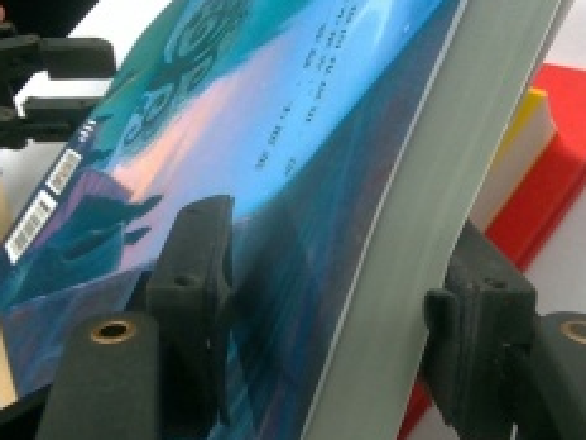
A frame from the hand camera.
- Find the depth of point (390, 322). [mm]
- 84mm.
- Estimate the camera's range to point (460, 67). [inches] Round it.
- 4in.
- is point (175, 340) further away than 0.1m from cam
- No.
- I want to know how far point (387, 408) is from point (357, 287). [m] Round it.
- 0.03m.
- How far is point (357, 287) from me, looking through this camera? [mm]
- 88mm.
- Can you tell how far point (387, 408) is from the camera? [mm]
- 102mm.
